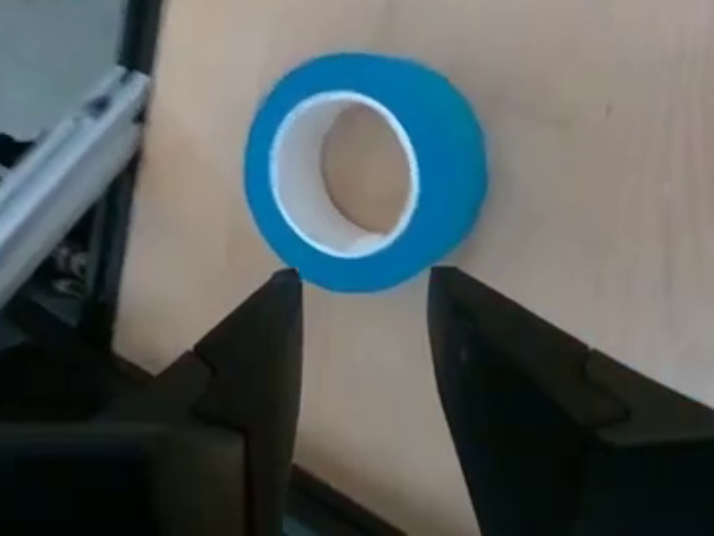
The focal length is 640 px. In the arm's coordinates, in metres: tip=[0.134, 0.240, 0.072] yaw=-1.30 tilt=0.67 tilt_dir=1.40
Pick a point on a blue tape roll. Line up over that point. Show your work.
Blue tape roll: at (353, 260)
Where the gripper would land: (499, 236)
Gap right in the picture ~ -0.027 m
Gap up in the picture ~ -0.005 m
Picture right, in the arm's axes = (cos(yaw), sin(yaw)) = (cos(-1.30), sin(-1.30)) = (0.267, -0.964)
Picture up, in the arm's axes = (-sin(yaw), cos(yaw)) = (0.964, 0.267)
Move = gap right * picture right + gap up * picture up = -0.027 * (0.267, -0.964) + (-0.005) * (0.964, 0.267) = (-0.012, 0.025) m
Target = tip + move = (0.134, 0.240) + (-0.012, 0.025) = (0.122, 0.265) m
Distance to move = sqrt((-0.012)**2 + 0.025**2) = 0.028 m
Lined up already (within 0.02 m)? 0.028 >= 0.02, so no
